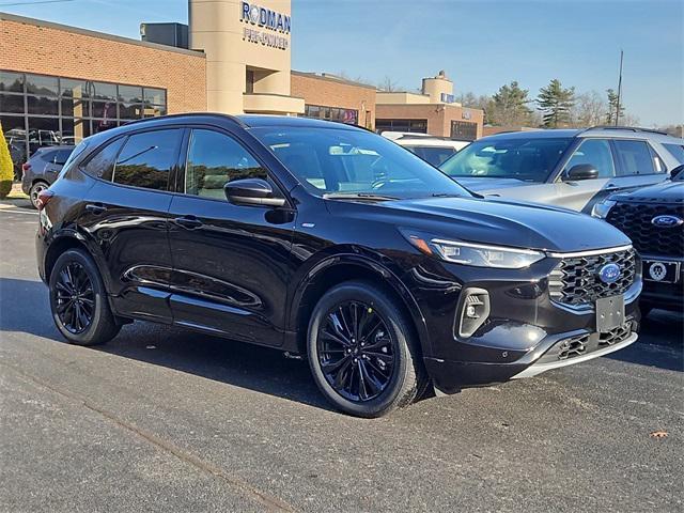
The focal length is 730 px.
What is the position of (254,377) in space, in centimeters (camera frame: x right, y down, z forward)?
(-61, 85, 512)

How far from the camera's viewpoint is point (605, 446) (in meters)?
3.90

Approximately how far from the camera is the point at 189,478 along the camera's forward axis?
3.49 metres

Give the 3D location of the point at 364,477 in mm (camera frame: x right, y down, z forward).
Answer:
(110, 1061, 3504)

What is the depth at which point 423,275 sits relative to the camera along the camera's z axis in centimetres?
402

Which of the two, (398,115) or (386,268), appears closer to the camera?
(386,268)

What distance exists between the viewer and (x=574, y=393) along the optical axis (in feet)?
15.6

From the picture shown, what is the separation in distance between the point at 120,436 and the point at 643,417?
305cm

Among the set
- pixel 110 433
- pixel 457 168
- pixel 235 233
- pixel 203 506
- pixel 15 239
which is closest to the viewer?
pixel 203 506

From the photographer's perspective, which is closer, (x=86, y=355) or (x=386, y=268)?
(x=386, y=268)

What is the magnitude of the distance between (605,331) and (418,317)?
3.66ft

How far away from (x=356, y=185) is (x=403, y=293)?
1125 millimetres

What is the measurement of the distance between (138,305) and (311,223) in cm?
179

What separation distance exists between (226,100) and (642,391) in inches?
1302

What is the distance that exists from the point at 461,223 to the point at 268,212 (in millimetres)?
1288

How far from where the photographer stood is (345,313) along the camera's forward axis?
436 cm

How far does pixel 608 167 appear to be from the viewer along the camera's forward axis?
29.7 feet

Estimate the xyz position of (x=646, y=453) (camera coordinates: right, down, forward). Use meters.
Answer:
(1.59, 1.03, 3.82)

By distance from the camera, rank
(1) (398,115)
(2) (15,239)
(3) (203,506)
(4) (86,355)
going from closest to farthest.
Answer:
(3) (203,506)
(4) (86,355)
(2) (15,239)
(1) (398,115)

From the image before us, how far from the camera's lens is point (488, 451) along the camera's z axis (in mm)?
3816

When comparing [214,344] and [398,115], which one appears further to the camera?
[398,115]

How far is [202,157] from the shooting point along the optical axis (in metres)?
5.25

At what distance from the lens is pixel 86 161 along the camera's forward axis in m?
6.23
